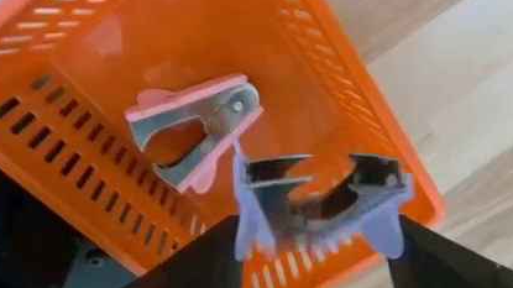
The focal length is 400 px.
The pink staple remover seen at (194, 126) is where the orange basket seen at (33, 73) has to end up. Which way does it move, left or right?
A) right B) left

A)

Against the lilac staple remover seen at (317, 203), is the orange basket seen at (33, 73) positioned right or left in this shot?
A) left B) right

A)

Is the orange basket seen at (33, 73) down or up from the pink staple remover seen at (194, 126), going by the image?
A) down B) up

B)

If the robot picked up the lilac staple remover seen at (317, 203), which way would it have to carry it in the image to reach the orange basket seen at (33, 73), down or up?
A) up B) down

A)

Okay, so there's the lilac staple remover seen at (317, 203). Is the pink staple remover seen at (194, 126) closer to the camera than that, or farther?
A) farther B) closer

A)

